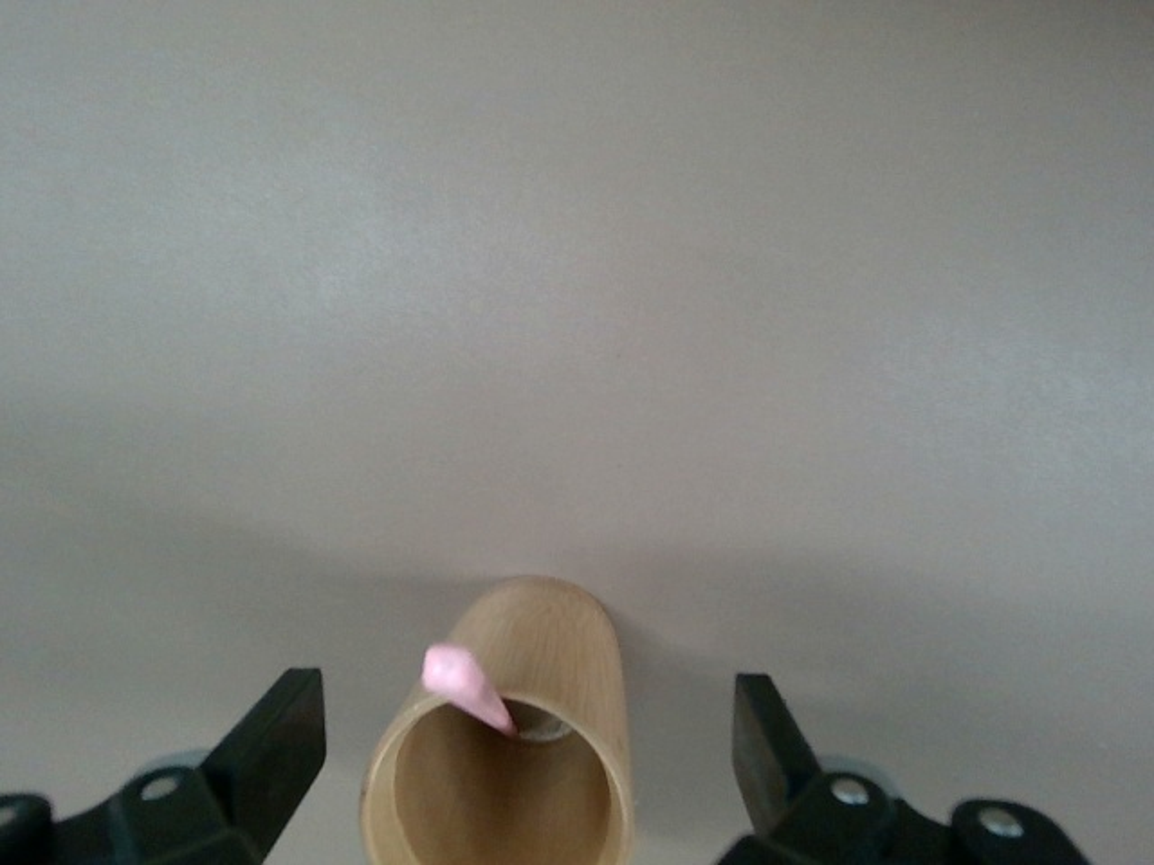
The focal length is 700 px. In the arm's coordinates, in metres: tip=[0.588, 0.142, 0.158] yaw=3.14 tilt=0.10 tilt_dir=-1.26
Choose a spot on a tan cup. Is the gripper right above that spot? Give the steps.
Tan cup: at (458, 793)
Spot straight below the gripper: (565, 560)
Offset right in the picture ≈ -0.036 m
Offset up in the picture ≈ -0.070 m
Picture right, in the arm's axes = (cos(yaw), sin(yaw)) = (cos(3.14), sin(3.14)) = (-1.000, 0.002)
Picture up, in the arm's axes = (-sin(yaw), cos(yaw)) = (-0.002, -1.000)
Move = offset right × picture right + offset up × picture up = -0.036 × (-1.000, 0.002) + (-0.070) × (-0.002, -1.000) = (0.036, 0.070) m
Target = tip + move = (0.588, 0.142) + (0.036, 0.070) = (0.624, 0.212) m
Length of the move = √(0.036² + 0.070²) = 0.079 m
Lined up (within 0.02 m)? 0.079 ≥ 0.02, so no
